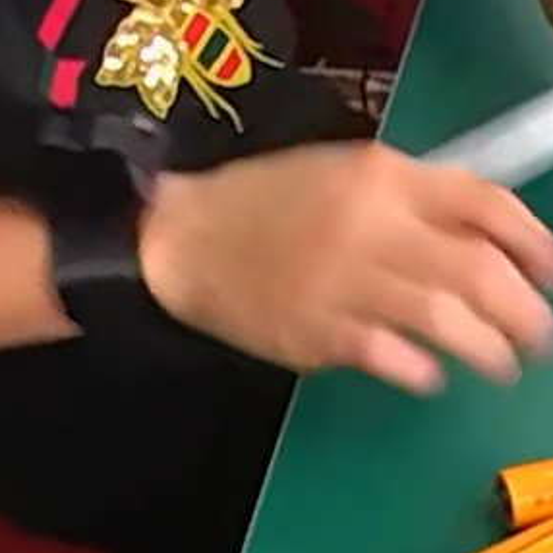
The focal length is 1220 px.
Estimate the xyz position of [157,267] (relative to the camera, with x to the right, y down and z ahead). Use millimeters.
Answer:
(-43, -3, 446)

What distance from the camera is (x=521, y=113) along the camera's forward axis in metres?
0.470

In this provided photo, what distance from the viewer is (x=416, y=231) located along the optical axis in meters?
0.410

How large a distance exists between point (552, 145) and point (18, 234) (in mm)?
206

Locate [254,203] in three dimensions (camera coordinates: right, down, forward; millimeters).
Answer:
(-8, -25, 429)

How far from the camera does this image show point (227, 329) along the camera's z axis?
1.429 feet

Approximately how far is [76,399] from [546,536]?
0.962 ft

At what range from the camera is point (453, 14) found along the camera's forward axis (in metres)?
0.692

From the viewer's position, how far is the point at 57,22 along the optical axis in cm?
55.8

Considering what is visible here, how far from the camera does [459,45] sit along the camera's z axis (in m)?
0.669

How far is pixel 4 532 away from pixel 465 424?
0.367 meters

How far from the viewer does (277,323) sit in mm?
421

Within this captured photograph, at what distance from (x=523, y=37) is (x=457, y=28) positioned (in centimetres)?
3.8

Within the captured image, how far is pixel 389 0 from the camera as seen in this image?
1333 mm

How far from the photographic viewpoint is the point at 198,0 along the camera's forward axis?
62.3 centimetres

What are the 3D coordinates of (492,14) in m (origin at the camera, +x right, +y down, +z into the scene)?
(0.119, -0.143, 0.686)

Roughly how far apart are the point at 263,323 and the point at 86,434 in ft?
0.762

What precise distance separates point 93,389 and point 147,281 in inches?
6.89
